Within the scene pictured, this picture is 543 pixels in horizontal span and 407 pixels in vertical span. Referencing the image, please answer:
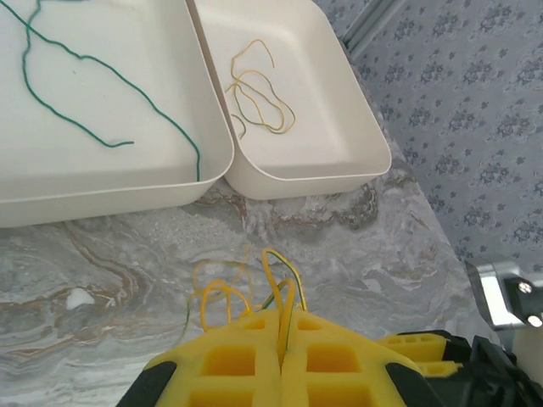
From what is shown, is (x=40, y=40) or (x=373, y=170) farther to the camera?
(x=373, y=170)

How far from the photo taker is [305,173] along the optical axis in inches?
19.67

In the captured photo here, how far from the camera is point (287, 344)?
70 mm

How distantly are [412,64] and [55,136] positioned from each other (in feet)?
2.16

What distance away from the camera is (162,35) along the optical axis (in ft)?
1.54

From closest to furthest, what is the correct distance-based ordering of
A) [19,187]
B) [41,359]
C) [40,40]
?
[41,359] → [19,187] → [40,40]

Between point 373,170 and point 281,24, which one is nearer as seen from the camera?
point 373,170

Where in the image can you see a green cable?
(113, 71)

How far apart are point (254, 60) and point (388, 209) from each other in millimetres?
336

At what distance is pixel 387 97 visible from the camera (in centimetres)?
74.8

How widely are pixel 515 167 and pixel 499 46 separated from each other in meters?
0.21

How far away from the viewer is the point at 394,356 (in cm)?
6.6

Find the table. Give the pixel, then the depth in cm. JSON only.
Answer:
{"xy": [382, 246], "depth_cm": 51.7}

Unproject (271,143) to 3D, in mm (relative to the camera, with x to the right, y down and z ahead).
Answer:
(-7, -89, 491)

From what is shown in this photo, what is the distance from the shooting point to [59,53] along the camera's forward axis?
1.271 ft

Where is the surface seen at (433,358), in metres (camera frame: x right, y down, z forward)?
(0.112, 0.109, 0.233)

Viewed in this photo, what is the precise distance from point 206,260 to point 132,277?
7.9 centimetres

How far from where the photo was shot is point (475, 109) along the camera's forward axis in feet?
1.98

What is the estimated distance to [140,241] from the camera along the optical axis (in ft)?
1.14
